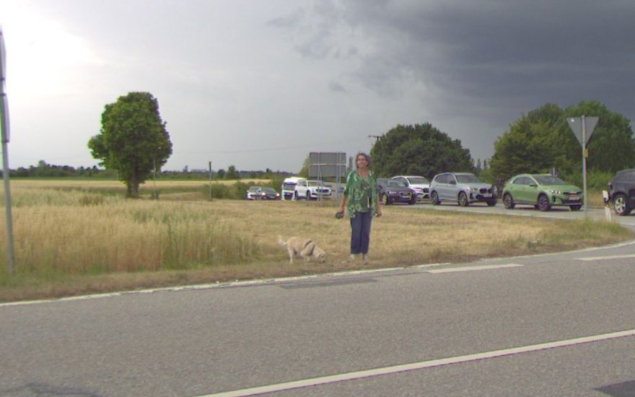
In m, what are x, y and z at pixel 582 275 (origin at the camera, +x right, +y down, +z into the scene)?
(3.47, 0.96, 9.06)

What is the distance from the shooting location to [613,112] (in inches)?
2236

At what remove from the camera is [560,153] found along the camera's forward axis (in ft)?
175

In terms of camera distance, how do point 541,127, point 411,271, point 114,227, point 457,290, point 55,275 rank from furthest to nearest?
1. point 541,127
2. point 114,227
3. point 411,271
4. point 55,275
5. point 457,290

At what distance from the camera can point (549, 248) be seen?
11.8 meters

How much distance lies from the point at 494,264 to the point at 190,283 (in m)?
4.20

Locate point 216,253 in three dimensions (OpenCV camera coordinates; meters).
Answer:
(-1.57, 0.84, 11.62)

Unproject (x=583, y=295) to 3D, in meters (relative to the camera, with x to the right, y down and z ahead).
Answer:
(2.98, 1.05, 7.77)

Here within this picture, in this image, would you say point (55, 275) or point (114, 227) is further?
point (114, 227)

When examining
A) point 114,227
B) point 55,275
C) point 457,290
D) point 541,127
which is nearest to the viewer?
point 457,290

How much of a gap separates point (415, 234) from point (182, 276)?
6410 millimetres

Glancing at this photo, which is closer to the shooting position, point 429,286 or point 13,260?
point 429,286

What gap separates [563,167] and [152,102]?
3370 cm

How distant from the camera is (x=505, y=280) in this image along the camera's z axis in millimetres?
8587

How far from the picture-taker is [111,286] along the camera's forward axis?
27.3 feet

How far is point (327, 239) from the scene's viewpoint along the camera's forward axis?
1378 centimetres

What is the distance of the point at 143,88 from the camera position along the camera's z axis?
58736mm

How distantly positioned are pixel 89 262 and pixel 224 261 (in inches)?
74.5

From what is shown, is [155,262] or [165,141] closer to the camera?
[155,262]

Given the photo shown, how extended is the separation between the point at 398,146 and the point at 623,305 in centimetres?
6606

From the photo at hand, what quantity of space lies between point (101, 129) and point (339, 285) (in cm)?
5242

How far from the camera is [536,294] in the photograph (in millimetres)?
7837

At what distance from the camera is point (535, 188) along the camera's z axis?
29226 mm
